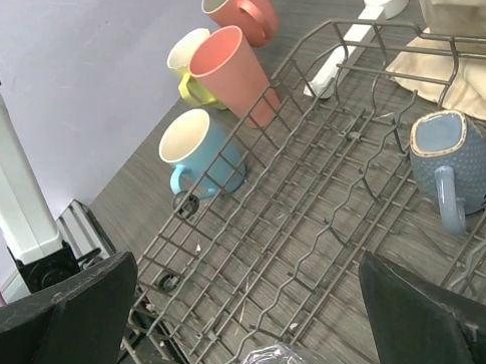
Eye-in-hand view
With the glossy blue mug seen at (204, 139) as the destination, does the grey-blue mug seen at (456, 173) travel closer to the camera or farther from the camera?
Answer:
Farther
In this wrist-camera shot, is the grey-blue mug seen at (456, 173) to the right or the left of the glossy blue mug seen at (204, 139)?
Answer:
Right
